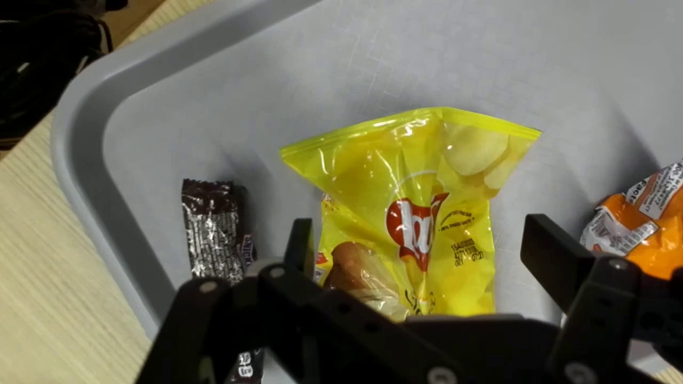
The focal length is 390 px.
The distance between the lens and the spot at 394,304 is 20 centimetres.
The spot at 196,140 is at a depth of 23 centimetres.
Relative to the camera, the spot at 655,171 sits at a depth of 23 centimetres.
